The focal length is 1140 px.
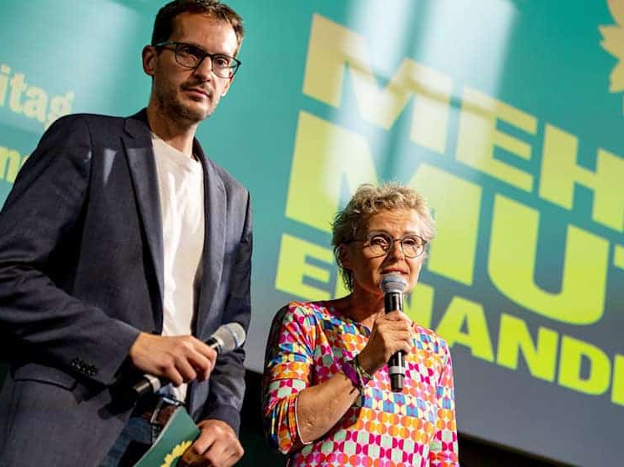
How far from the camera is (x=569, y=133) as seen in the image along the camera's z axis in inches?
165

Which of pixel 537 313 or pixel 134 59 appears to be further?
pixel 537 313

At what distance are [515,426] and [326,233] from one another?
3.20 feet

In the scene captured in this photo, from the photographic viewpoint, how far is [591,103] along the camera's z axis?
4283 millimetres

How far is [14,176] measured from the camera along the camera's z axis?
2.84m

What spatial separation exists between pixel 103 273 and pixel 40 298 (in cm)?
14

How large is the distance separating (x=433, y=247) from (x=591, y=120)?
987 millimetres

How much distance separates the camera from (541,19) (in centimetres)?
418

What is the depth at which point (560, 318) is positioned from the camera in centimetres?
400

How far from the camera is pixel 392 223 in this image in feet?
8.50

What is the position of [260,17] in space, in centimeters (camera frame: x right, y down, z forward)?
(-15, -63, 333)

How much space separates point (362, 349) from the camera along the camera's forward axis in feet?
8.15

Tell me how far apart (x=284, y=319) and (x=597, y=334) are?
1.90m

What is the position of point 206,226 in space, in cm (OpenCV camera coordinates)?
(-20, -1, 220)

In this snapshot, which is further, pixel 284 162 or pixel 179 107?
pixel 284 162

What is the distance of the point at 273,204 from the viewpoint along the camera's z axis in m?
3.30

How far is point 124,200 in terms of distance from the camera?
6.86 feet

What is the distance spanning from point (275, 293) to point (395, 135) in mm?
718

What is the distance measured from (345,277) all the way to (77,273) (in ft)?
2.76

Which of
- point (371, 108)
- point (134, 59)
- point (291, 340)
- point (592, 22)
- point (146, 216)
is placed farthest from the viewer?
point (592, 22)

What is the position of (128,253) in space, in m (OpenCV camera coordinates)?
(-0.33, 0.03, 2.05)

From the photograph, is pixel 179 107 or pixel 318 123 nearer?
pixel 179 107

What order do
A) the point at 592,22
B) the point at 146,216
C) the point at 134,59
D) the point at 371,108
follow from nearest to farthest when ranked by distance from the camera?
the point at 146,216
the point at 134,59
the point at 371,108
the point at 592,22
